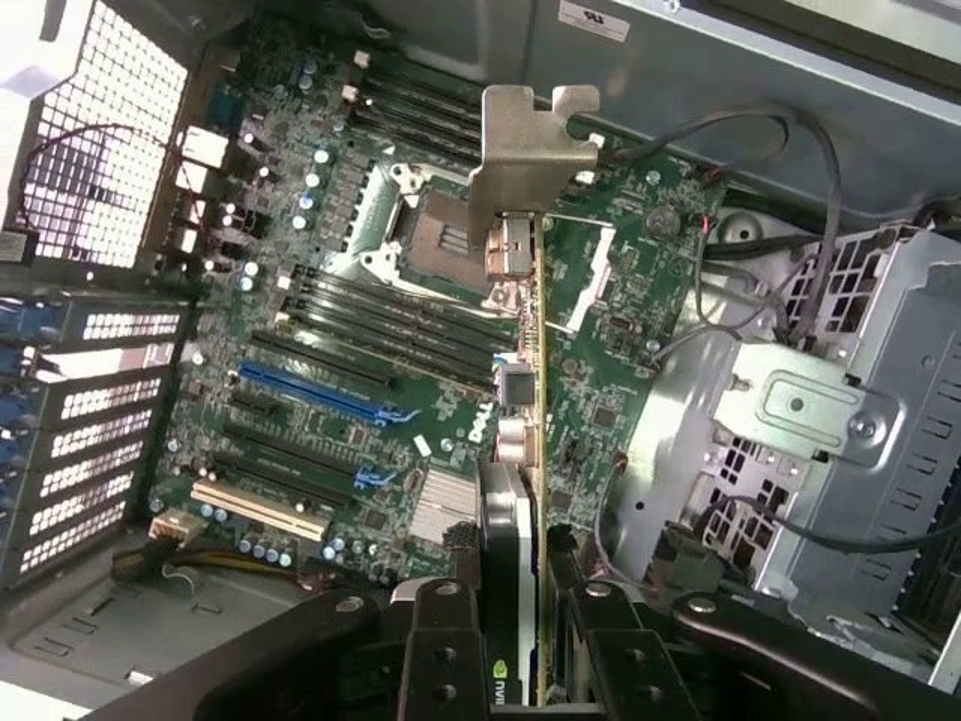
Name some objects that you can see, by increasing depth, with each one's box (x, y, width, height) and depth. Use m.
black cable: [604, 102, 187, 74], 0.255 m
black cable: [692, 496, 269, 58], 0.271 m
black cable: [931, 221, 30, 21], 0.282 m
black cable: [790, 108, 52, 234], 0.282 m
black cable: [911, 198, 50, 30], 0.295 m
green motherboard: [149, 17, 575, 567], 0.363 m
black cable: [704, 234, 117, 27], 0.369 m
black cable: [724, 186, 100, 50], 0.370 m
black cable: [701, 260, 62, 34], 0.373 m

